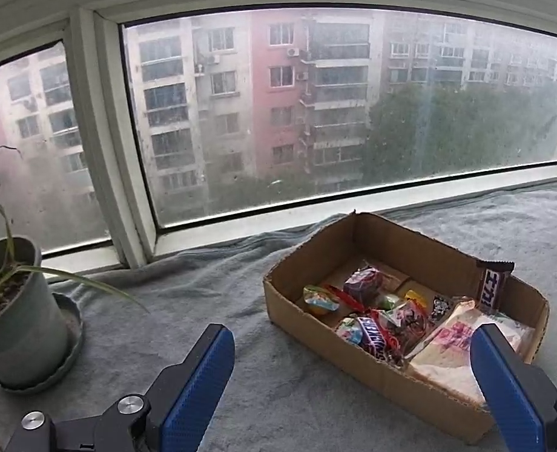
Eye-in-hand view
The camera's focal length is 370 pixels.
At what distance from the camera does pixel (118, 437) appear? Report lengths in meters.
Answer:
~0.070 meters
Which has more distance from the camera: pixel (304, 316) or pixel (193, 158)?
Answer:
pixel (193, 158)
Pixel (118, 437) and pixel (193, 158): distance? Report lengths in meters.
Answer:
~0.429 meters
Distance of pixel (136, 298) from the lens? Report lengths in meters.
Answer:
~0.440 meters
At what distance from the camera does pixel (170, 3) appear? Report lengths in meters.
Answer:
~0.322 meters
Find the distance between pixel (546, 5) and the camera. Report lengths in meters.
Answer:
~0.362 meters
